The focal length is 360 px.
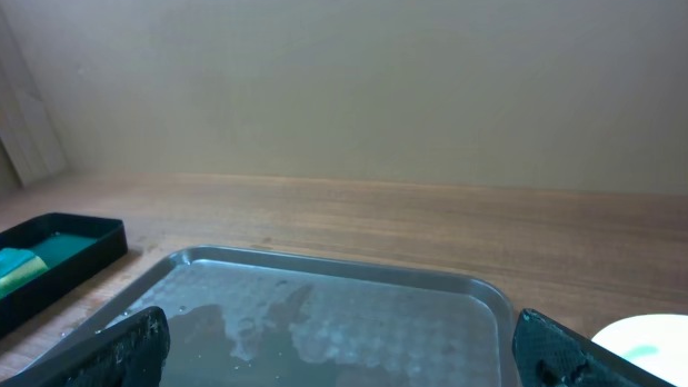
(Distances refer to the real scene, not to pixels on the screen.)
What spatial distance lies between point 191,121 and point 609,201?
74.4cm

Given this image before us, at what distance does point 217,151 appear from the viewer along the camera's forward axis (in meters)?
0.747

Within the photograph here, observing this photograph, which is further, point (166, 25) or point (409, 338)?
point (166, 25)

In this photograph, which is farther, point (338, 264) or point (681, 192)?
point (681, 192)

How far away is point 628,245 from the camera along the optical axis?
42.2 cm

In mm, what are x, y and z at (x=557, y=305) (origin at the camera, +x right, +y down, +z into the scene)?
(205, 107, 345)

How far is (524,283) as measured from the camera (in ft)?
1.237

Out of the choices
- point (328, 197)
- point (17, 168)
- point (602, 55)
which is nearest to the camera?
point (602, 55)

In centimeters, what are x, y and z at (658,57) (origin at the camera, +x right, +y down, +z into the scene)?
(39.5, -17.1, 45.1)

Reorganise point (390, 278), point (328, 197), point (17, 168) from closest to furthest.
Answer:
point (390, 278) < point (328, 197) < point (17, 168)

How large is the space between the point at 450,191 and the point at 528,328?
519mm

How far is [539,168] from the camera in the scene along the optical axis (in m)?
0.555

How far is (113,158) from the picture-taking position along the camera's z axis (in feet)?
2.819

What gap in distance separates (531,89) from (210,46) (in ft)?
1.762

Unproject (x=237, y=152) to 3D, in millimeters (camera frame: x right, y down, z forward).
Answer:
(-217, -82, 731)

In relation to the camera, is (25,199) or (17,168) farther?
(17,168)

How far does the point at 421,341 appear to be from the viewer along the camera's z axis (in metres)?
0.318

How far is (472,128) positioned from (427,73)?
11.0 centimetres

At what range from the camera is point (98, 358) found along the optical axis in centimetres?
6.8

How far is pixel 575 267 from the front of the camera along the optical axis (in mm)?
393

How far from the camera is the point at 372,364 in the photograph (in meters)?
0.300

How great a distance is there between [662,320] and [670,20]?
370mm

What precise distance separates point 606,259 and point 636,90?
240 millimetres
